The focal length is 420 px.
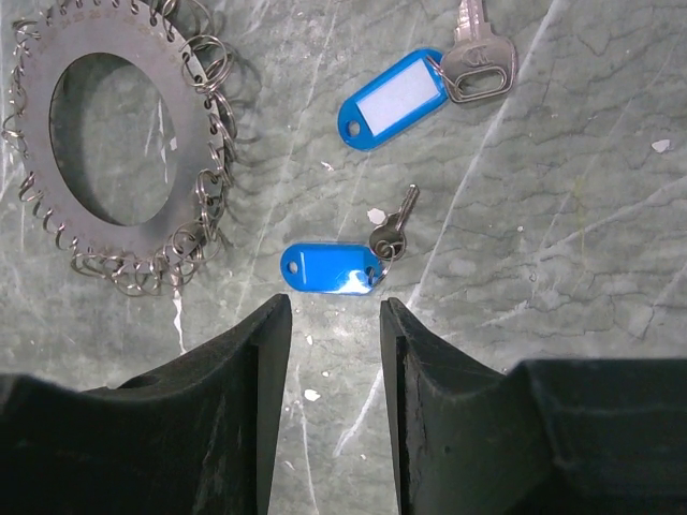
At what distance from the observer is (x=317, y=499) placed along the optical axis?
21.8 centimetres

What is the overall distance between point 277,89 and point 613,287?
15.1 cm

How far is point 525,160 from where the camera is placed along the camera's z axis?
0.146 metres

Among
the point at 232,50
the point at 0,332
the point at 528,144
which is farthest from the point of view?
the point at 0,332

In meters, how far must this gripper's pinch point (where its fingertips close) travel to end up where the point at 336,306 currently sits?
0.041

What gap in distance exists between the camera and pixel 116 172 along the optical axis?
0.232 m

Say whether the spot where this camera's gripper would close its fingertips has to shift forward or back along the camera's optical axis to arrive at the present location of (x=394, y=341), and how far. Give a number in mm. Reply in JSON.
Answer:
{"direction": "back", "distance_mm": 47}

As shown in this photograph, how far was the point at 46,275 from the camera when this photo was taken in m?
0.279

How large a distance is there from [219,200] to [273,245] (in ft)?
0.114

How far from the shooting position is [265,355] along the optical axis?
0.345 feet

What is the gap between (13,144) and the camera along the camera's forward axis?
26.4cm

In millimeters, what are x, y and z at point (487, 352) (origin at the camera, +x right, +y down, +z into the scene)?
(53, 38, 165)

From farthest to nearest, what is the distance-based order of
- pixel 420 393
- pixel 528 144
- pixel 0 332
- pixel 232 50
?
pixel 0 332 → pixel 232 50 → pixel 528 144 → pixel 420 393

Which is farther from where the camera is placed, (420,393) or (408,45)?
(408,45)

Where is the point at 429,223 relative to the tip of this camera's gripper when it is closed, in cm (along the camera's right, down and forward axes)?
(3.4, -2.9, 1.5)

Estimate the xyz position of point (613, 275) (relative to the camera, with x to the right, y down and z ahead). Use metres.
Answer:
(0.089, 0.007, 0.142)

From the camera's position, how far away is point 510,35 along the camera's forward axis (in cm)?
14.1

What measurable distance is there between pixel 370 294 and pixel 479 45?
0.337 ft

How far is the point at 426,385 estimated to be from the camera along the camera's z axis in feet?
0.231

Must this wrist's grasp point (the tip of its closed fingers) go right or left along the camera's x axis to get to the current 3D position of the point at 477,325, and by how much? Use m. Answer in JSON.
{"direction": "right", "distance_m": 0.052}

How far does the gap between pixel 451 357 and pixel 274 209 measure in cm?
12.6

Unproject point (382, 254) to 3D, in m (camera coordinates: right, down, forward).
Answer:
(0.013, 0.000, 0.174)

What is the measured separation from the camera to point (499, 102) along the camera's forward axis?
0.146 meters

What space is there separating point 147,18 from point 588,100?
0.187 m

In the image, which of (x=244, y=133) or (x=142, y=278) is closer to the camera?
(x=244, y=133)

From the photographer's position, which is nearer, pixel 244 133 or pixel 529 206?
pixel 529 206

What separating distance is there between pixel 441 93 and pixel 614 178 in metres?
0.064
